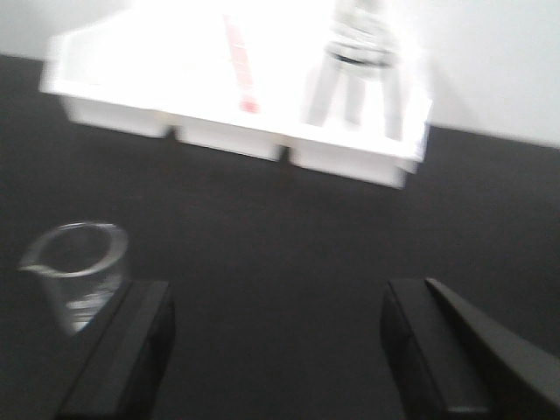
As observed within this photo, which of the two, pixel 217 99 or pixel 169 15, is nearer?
pixel 217 99

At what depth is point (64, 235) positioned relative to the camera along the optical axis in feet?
1.072

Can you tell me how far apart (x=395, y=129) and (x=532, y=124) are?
0.299m

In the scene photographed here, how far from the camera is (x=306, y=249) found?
1.409ft

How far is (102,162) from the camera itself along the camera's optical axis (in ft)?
1.762

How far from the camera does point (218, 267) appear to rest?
403 mm

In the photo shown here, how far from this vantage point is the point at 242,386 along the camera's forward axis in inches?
12.21

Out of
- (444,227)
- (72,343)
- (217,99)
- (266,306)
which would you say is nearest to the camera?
(72,343)

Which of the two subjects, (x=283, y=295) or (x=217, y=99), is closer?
(x=283, y=295)

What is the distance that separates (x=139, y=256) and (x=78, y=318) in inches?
3.87

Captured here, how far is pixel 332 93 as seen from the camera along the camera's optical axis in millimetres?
656

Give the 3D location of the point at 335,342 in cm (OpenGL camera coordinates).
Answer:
(4.4, -11.6, -34.5)

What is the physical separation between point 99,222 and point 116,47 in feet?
1.216

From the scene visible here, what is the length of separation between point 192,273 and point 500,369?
34.6 cm

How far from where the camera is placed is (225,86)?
0.648 m

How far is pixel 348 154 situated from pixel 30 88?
52.8cm

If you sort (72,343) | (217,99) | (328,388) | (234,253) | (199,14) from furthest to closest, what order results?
(199,14), (217,99), (234,253), (328,388), (72,343)

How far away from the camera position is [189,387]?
0.307 metres

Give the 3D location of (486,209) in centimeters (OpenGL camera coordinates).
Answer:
(24.0, -1.5, -50.7)

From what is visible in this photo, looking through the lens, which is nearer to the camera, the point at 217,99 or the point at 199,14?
the point at 217,99

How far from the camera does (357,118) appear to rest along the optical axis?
650 millimetres

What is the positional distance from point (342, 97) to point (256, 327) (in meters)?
0.413

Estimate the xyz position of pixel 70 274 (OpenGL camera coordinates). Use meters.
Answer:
(-0.138, -0.052, -0.288)
